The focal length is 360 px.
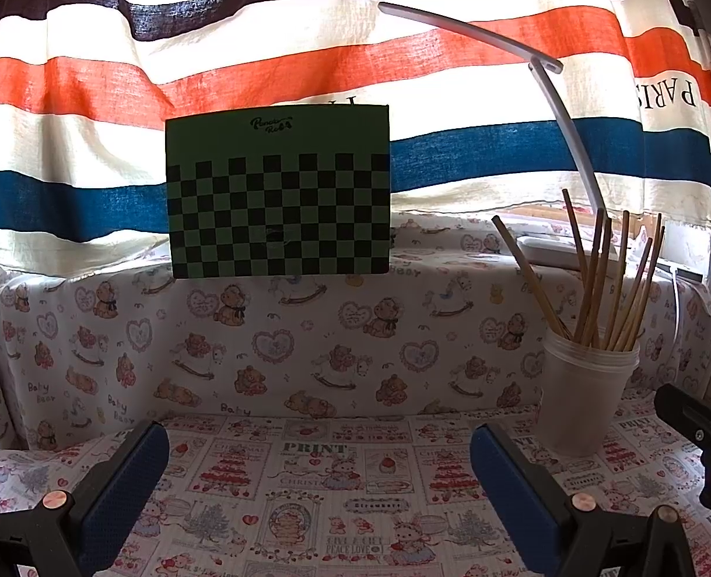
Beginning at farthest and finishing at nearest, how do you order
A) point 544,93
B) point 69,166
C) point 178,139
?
1. point 544,93
2. point 69,166
3. point 178,139

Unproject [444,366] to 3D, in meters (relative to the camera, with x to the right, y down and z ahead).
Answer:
(0.086, 0.073, 0.330)

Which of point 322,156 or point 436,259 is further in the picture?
point 436,259

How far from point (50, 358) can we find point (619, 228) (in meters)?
0.673

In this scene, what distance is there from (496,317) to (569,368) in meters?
0.090

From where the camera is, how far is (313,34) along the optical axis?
31.6cm

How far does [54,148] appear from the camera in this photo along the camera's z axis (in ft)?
0.823

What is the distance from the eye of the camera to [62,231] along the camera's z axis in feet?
0.902

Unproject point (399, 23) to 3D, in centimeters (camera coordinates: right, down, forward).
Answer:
(6.7, -34.4, 36.9)

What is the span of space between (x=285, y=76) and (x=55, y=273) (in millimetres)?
318

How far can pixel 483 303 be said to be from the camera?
0.316 meters

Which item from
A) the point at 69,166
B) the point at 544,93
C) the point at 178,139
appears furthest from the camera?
the point at 544,93

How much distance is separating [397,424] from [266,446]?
0.124 m

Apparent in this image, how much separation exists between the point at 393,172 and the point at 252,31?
0.741 ft

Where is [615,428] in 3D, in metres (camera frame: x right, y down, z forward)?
(0.283, 0.138, 0.287)

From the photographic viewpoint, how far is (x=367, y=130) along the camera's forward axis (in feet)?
0.821

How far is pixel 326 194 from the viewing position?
260mm

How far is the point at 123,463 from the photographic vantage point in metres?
0.071

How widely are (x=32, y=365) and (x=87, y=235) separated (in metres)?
0.171

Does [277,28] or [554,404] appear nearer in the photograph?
[554,404]

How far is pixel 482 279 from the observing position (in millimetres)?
311

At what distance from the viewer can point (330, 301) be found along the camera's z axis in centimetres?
30.2

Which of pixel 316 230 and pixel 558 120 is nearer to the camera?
pixel 316 230
